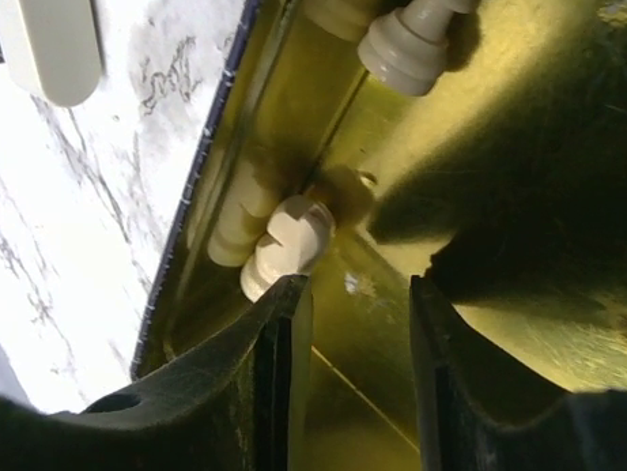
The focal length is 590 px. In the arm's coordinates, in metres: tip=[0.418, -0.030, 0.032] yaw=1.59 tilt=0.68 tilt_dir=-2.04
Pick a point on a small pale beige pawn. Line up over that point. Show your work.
Small pale beige pawn: pixel (403, 49)
Spot straight below the gripper: (385, 267)
Offset right in the picture: about 0.016 m
Offset up in the picture: about 0.066 m
Picture right, in the arm's axes = (cos(yaw), sin(yaw)) = (cos(1.59), sin(1.59)) = (-0.019, 1.000)
Picture up, in the arm's axes = (-sin(yaw), cos(yaw)) = (-1.000, -0.019)
Move = offset right * picture right + offset up * picture up = 0.016 * (-0.019, 1.000) + 0.066 * (-1.000, -0.019) = (-0.066, 0.015) m
New position = tip + move = (0.418, -0.030) + (-0.066, 0.015) = (0.352, -0.015) m
Distance to move = sqrt((-0.066)^2 + 0.015^2) = 0.068 m
Lined up to begin with (within 0.02 m)? 0.068 >= 0.02, so no
